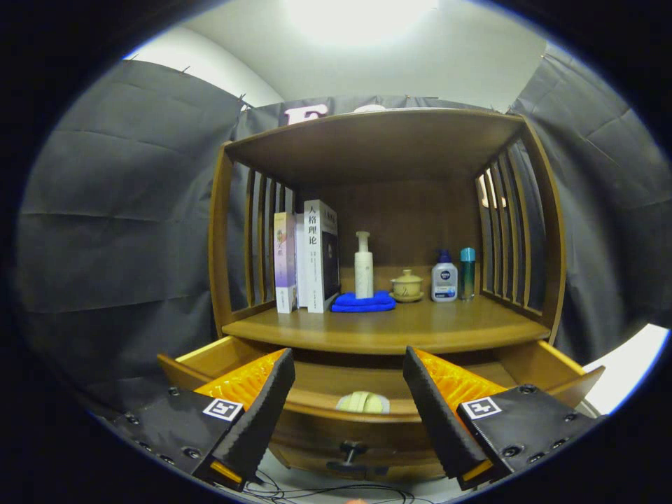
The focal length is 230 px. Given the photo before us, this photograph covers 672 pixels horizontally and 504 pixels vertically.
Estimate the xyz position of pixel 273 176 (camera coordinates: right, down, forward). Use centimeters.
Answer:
(-16.0, -21.7, 53.6)

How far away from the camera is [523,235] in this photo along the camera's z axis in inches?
11.89

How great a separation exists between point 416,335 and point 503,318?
16.5 centimetres

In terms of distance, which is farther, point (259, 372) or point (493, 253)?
point (493, 253)

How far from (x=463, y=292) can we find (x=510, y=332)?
9.55 inches

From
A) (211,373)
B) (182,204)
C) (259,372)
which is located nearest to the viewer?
(259,372)

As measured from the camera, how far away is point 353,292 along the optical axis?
585mm

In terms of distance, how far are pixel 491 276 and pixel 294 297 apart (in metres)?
0.49

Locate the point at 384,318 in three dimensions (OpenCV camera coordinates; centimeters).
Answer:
(8.6, 13.8, 39.0)

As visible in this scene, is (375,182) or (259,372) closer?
(259,372)

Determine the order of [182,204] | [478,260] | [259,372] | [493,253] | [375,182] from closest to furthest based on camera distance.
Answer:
1. [259,372]
2. [493,253]
3. [478,260]
4. [375,182]
5. [182,204]

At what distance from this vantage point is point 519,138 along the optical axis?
27.0 cm

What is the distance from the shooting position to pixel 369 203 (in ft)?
2.06

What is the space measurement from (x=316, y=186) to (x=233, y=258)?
0.55 meters

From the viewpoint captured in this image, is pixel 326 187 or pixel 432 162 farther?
pixel 326 187

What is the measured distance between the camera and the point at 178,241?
0.78 metres

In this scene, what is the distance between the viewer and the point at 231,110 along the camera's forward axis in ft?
3.88

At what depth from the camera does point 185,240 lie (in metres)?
0.81

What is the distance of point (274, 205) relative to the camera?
53.3cm

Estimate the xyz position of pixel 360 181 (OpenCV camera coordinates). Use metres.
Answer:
(0.067, -0.227, 0.614)

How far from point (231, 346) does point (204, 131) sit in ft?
4.24

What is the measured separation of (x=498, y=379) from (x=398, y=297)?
313 mm

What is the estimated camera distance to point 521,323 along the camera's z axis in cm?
25.4
